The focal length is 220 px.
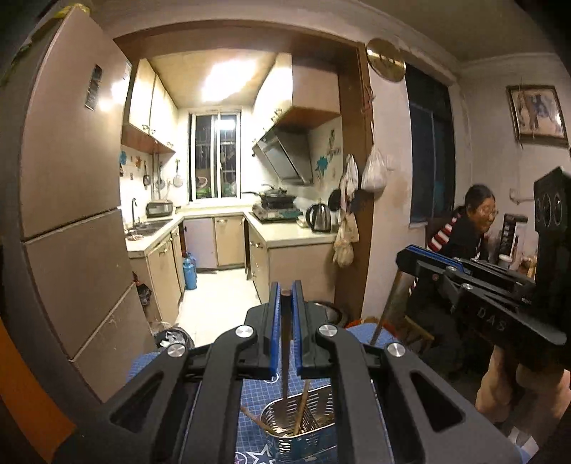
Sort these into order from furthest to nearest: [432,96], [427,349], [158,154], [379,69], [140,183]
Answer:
[158,154] → [140,183] → [432,96] → [379,69] → [427,349]

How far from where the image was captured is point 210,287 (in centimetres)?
239.9

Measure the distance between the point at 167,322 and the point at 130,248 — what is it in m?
0.633

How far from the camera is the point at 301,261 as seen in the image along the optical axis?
4.863 ft

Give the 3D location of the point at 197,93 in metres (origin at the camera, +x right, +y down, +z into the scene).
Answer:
(-1.107, -1.763, 2.127)

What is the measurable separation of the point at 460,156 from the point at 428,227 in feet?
3.094

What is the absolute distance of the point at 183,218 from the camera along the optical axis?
254.8 cm

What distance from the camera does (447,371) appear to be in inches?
28.91

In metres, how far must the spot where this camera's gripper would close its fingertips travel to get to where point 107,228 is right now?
0.852

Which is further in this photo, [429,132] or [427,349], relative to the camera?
[429,132]

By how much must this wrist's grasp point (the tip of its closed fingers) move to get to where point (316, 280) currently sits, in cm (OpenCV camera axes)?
(21.2, 28.4, 143.0)

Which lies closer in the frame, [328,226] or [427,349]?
[427,349]

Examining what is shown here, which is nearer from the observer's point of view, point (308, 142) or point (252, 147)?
point (308, 142)

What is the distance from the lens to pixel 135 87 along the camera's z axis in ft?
3.406

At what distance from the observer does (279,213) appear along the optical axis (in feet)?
6.358

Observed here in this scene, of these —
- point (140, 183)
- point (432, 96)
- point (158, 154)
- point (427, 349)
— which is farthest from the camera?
point (158, 154)

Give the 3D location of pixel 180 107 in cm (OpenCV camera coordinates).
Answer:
(-153.0, -184.0, 248.0)

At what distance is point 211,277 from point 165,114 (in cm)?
207.8

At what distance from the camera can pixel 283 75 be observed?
1.321 meters

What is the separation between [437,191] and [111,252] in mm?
2212

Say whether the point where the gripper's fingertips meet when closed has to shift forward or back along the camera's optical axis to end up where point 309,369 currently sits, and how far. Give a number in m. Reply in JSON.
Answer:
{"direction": "back", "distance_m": 0.073}

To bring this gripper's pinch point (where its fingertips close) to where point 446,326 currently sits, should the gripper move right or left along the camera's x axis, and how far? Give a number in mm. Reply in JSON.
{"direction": "right", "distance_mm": 792}

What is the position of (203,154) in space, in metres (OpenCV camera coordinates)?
(-1.234, -1.211, 2.922)

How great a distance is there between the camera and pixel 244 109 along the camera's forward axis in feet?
9.296

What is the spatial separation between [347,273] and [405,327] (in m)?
0.557

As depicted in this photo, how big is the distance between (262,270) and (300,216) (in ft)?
1.850

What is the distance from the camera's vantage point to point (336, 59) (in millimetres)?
1155
